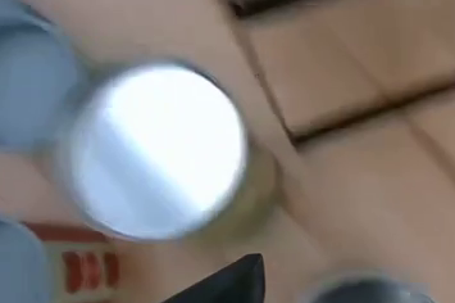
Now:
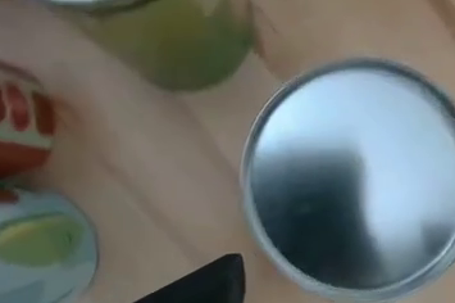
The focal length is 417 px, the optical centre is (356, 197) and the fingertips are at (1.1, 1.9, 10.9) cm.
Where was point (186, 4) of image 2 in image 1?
[236, 212]
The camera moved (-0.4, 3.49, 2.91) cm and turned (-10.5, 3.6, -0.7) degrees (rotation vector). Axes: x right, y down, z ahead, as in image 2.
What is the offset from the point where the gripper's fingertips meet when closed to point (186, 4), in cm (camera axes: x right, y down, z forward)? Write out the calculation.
Same point in image 1: (236, 212)
Lens distortion: small
With the camera's turn undone = (236, 212) rotated by (10.5, -3.6, 0.7) degrees = (206, 133)
Shift in y = 133 - 4 = 129 px
Pixels from centre = 133 - 197 = -64 px
Depth = (focal length * move down - pixels from centre * move ahead) / shift = (417 * 3.49 - (-64) * 2.91) / 129 = (1455.33 - (-186.24)) / 129 = 1641.57 / 129 = 12.7 cm
Right of the camera = (x - centre x) * depth / focal length = (186 - 356) * 12.7 / 417 = -5.2 cm
Down from the camera = (y - centre y) * depth / focal length = (4 - 197) * 12.7 / 417 = -5.9 cm
Offset = (right, down, depth) - fingertips = (-5.2, -5.9, 12.7) - (1.1, 1.9, 10.9) = (-6.3, -7.8, 1.8) cm
Between the fingers? no
